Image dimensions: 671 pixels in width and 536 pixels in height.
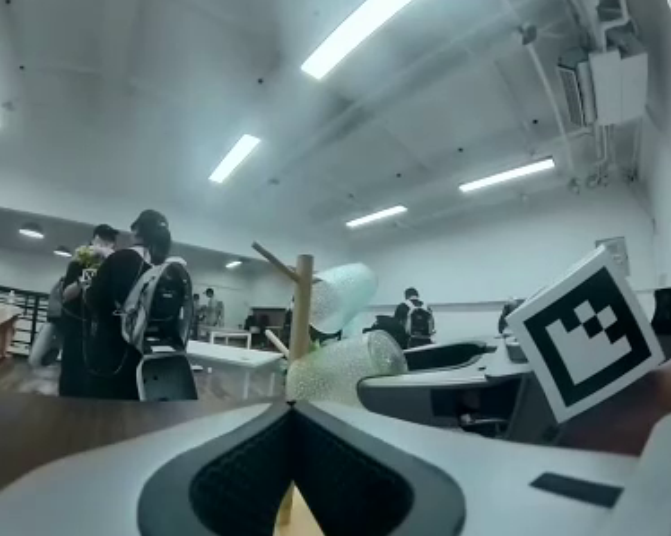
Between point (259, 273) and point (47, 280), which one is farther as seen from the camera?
point (259, 273)

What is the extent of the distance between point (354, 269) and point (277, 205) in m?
5.396

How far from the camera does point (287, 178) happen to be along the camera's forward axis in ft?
14.894

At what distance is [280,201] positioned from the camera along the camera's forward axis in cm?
530.7

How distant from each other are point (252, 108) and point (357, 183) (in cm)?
223.6

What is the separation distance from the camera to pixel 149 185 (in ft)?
12.217

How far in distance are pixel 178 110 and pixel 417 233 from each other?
15.820 ft

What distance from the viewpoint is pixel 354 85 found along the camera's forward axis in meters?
2.759

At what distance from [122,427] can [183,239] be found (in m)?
4.323

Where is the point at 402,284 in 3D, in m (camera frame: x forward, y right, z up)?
(5.692, 1.407, -0.332)

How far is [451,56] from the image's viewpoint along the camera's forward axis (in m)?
2.231

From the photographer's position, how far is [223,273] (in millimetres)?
5817

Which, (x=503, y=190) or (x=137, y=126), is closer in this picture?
(x=137, y=126)

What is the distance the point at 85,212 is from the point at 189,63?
2653 millimetres

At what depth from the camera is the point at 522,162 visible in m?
3.634

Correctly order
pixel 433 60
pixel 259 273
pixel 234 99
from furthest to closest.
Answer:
pixel 259 273
pixel 234 99
pixel 433 60

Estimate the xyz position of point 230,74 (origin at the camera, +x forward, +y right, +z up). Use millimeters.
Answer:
(2530, -1097, 2222)

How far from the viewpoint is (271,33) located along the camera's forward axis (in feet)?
6.881

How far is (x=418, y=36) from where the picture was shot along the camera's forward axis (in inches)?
83.57

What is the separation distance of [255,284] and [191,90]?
176.97 inches

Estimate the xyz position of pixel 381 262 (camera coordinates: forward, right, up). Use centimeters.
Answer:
(609.9, 102.2, 12.1)

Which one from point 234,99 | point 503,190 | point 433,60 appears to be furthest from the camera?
point 503,190

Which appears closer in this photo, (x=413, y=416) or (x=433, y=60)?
(x=413, y=416)
